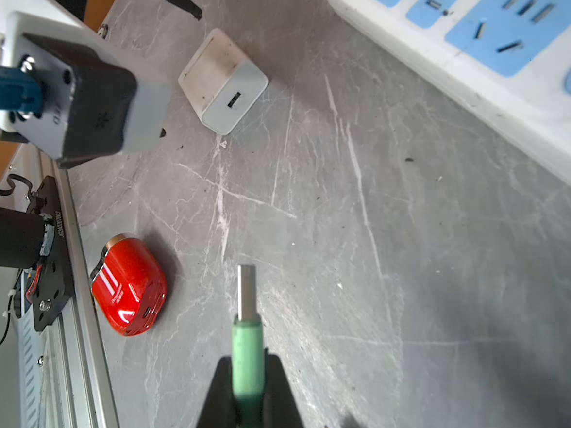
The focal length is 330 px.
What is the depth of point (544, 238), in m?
0.127
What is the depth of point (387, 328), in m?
0.153
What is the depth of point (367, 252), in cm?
16.8
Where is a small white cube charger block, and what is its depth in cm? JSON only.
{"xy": [223, 81], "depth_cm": 22.9}
